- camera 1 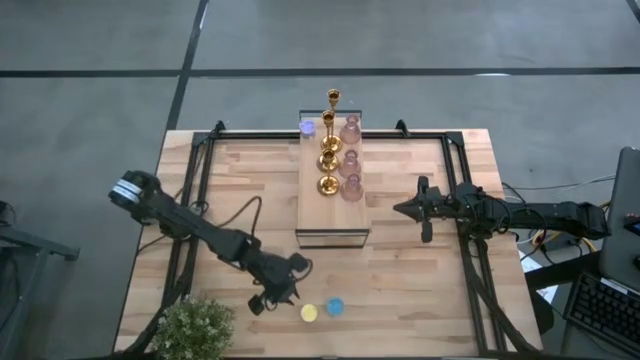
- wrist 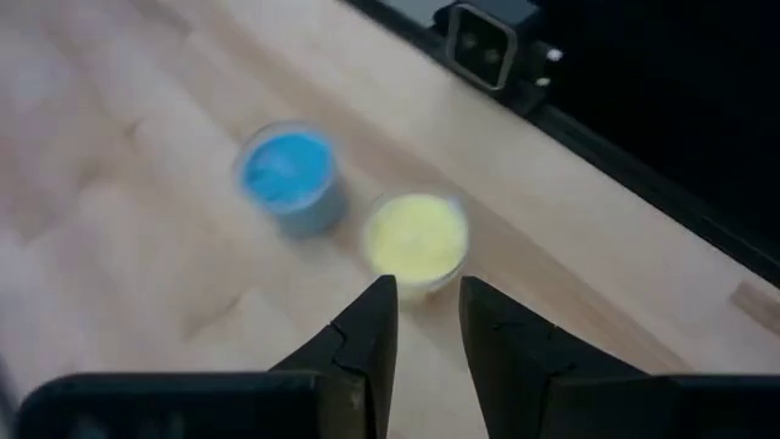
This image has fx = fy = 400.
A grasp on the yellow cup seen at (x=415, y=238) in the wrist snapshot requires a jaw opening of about 5.1cm.
